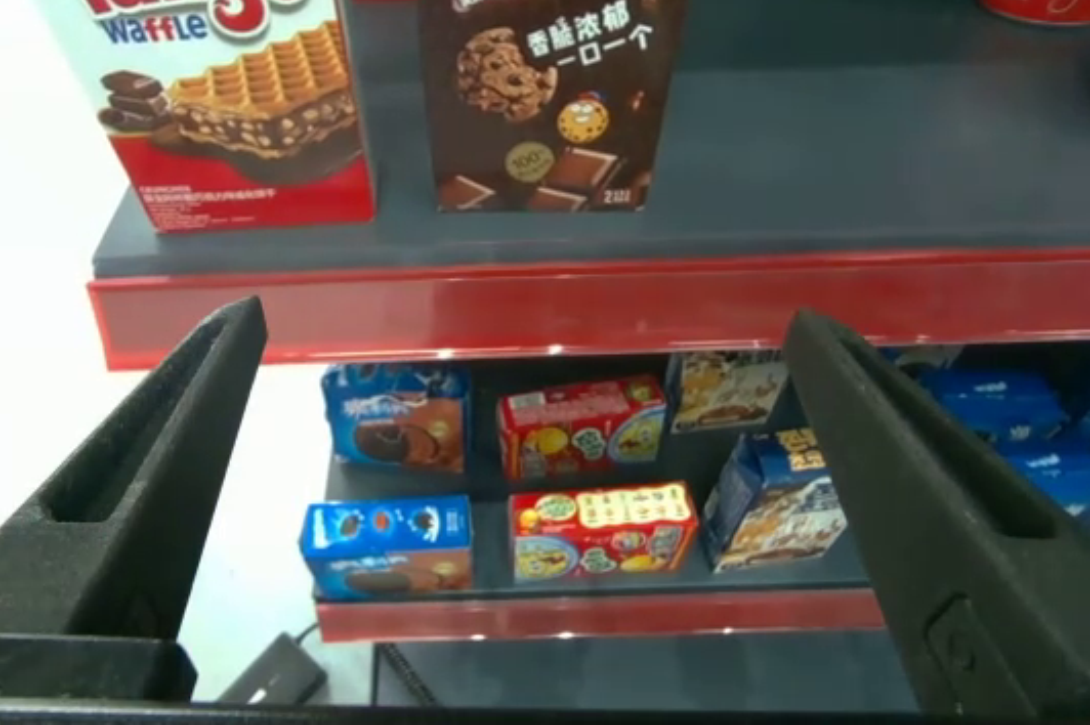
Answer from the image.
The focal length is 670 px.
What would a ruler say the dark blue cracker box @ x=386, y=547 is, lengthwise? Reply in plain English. It comes to about 12.0 cm.
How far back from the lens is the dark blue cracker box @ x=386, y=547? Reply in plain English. Depth: 48.3 cm.
